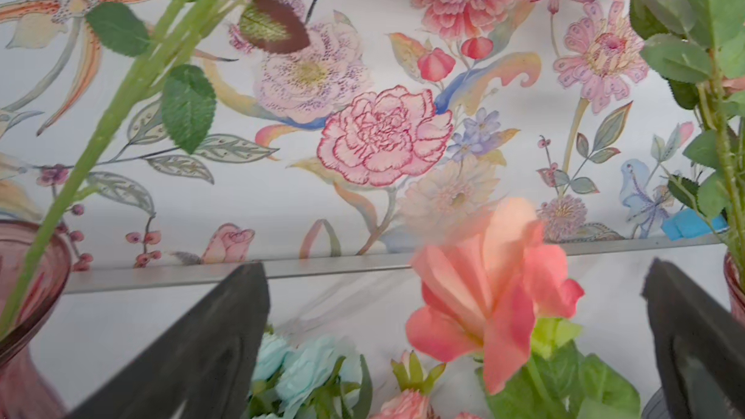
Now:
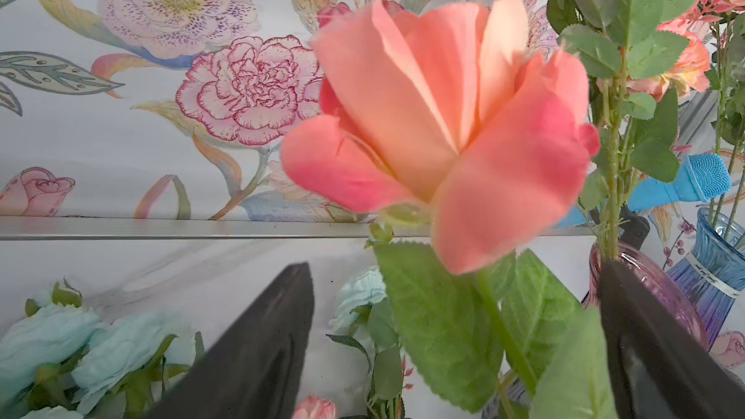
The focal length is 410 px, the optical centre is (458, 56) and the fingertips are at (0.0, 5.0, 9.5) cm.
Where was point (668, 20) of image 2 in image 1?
out of view
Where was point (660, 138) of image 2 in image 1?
out of view
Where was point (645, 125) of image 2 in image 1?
out of view
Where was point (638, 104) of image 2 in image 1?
[743, 102]
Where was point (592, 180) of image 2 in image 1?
[709, 186]
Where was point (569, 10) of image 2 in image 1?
[650, 18]
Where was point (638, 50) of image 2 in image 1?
[729, 49]
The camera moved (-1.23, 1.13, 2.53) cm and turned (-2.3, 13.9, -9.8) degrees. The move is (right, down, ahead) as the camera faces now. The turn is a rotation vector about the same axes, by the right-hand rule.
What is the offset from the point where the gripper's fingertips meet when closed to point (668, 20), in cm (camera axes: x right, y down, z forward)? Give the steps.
Match in image 1: out of view, so can't triangulate
Depth by eye ≈ 26.6 cm
Right of the camera = (x - centre x) × depth / focal length = (668 - 458) × 26.6 / 410 = 13.6 cm
Down from the camera = (y - centre y) × depth / focal length = (20 - 56) × 26.6 / 410 = -2.3 cm
Offset = (right, down, depth) - fingertips = (13.6, -2.3, 26.6) - (0.0, 5.0, 9.5) = (13.6, -7.3, 17.1) cm
Would the fingertips close on that exact spot? no
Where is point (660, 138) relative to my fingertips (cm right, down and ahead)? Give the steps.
Match in image 1: out of view, so can't triangulate
Depth by eye ≈ 28.2 cm
Right of the camera ≈ 13.9 cm
Down from the camera ≈ 5.3 cm
Offset = (right, down, depth) - fingertips = (13.9, 5.3, 28.2) - (0.0, 5.0, 9.5) = (13.9, 0.3, 18.7) cm
Would the fingertips close on that exact spot? no
